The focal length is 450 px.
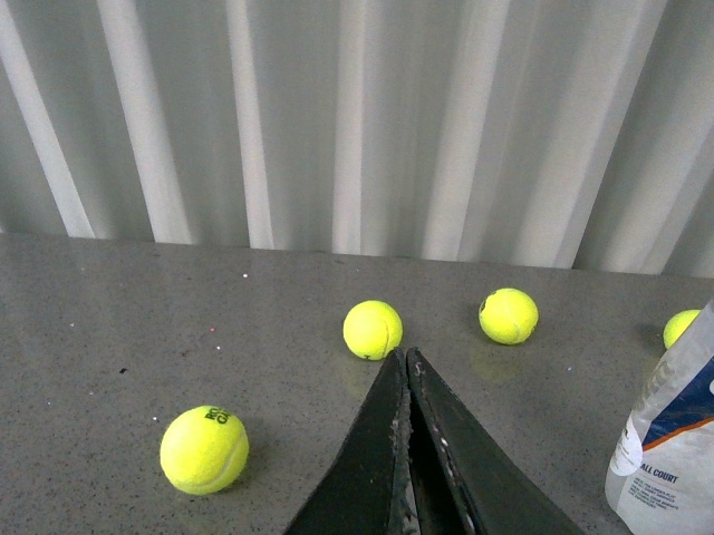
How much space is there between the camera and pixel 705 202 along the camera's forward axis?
2.220ft

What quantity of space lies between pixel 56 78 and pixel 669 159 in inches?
33.87

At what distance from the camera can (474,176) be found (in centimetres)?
65.7

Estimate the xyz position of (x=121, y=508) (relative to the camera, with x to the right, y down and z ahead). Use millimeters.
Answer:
(-189, 189, 354)

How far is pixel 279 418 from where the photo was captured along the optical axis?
441 mm

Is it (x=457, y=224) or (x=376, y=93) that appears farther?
(x=457, y=224)

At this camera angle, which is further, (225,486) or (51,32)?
(51,32)

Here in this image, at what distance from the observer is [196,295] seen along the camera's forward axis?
61.3 cm

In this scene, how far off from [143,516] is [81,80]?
1.910ft

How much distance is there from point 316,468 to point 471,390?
19.3 centimetres

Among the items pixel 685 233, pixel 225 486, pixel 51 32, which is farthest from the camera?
pixel 685 233

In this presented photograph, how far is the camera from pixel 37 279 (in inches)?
24.74

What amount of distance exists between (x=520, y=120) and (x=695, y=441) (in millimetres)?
466

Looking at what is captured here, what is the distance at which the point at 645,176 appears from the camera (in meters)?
0.651

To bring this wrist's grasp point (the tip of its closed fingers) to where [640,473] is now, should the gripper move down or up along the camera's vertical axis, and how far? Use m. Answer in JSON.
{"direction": "down", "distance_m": 0.130}

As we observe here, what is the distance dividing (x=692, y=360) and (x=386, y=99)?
18.48 inches

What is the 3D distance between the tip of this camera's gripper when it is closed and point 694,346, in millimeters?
284

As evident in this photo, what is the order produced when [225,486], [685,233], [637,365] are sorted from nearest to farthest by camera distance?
[225,486] → [637,365] → [685,233]

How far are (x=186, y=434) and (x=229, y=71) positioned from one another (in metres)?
0.474

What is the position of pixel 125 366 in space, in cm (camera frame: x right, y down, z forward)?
(-25.6, 10.2, 49.1)

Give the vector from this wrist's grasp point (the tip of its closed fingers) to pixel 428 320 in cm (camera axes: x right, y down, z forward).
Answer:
(8.7, 4.0, 49.1)

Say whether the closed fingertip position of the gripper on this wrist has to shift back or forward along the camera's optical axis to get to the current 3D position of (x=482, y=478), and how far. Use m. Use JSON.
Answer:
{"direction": "back", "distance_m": 0.039}

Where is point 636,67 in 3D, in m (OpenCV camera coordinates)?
(0.357, -0.264, 0.562)

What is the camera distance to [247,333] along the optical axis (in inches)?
21.66

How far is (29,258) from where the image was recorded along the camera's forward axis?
2.226 ft

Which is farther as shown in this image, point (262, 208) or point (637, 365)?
point (262, 208)

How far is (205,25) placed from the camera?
57.7 cm
